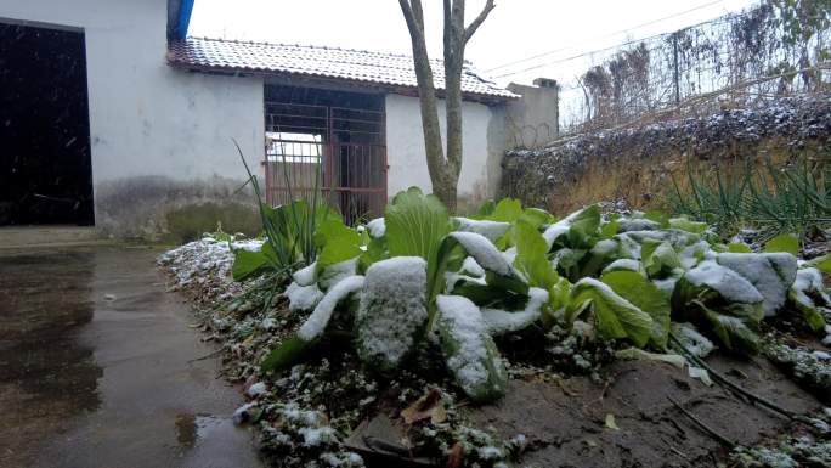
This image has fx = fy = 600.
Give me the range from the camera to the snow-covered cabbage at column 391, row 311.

36.8 inches

